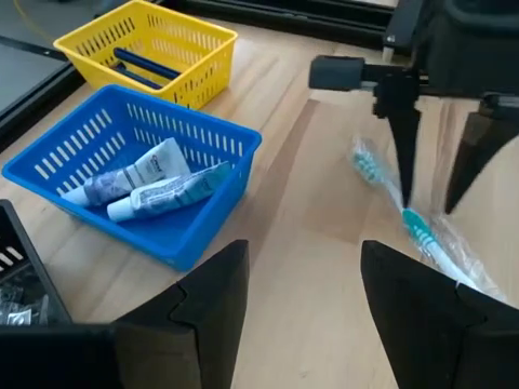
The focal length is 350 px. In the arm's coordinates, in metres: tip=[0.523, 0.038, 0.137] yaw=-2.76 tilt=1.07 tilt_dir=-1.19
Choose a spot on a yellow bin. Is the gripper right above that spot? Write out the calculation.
Yellow bin: at (148, 49)
Going straight down, the gripper lands at: (293, 377)
Gap right in the picture ~ -0.162 m
Gap up in the picture ~ 0.346 m
Picture right, in the arm's axes = (cos(yaw), sin(yaw)) = (cos(-2.76), sin(-2.76)) = (-0.928, -0.372)
Picture up, in the arm's axes = (-sin(yaw), cos(yaw)) = (0.372, -0.928)
Move = gap right * picture right + gap up * picture up = -0.162 * (-0.928, -0.372) + 0.346 * (0.372, -0.928) = (0.279, -0.261) m
Goal = tip + move = (0.523, 0.038) + (0.279, -0.261) = (0.802, -0.223) m
Distance to move = sqrt(0.279**2 + (-0.261)**2) = 0.382 m
Lined up (within 0.02 m)? 0.382 >= 0.02, so no
